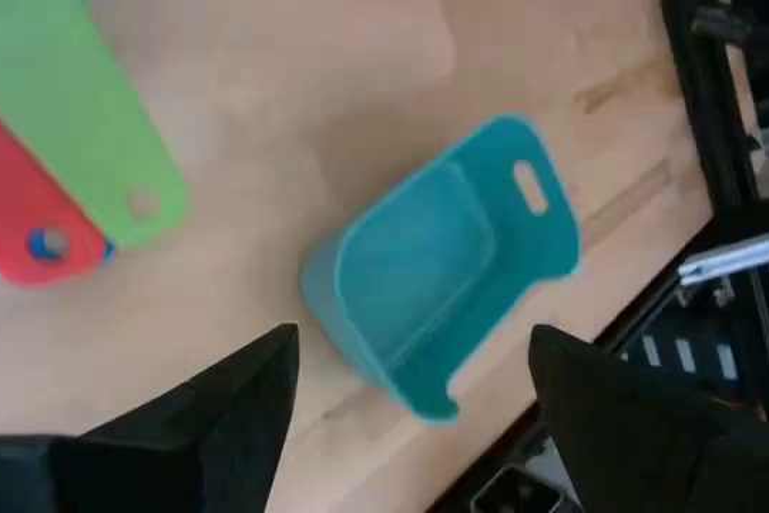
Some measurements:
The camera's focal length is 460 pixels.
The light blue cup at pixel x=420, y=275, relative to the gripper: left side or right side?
right
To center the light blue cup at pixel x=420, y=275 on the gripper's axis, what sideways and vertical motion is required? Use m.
right by 0.020 m; down by 0.048 m
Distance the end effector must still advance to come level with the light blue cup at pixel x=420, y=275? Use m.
0.162 m
